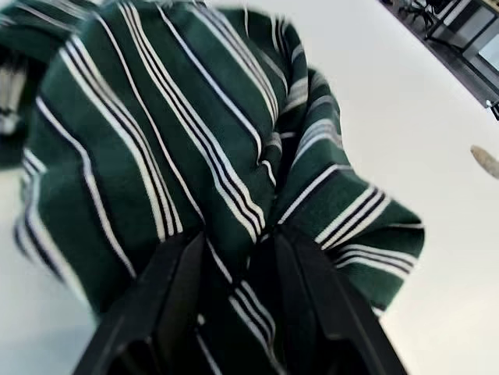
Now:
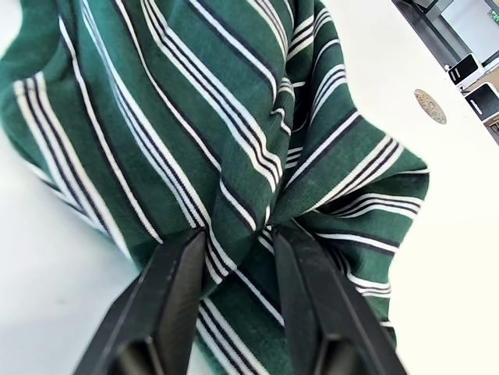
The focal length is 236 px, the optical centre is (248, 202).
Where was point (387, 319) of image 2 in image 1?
out of view
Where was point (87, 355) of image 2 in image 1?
on the gripper
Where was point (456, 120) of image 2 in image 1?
out of view
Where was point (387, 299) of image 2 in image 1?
out of view
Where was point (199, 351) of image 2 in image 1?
out of view
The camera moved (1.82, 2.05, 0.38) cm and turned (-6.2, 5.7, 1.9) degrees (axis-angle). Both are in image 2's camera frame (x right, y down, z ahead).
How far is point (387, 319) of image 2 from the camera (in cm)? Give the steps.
In image 1: out of view, so can't triangulate
Depth by eye ~ 10.6 cm
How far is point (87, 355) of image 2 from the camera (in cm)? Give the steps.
In image 1: it moves with the camera, so can't triangulate
Depth by eye ~ 5.1 cm
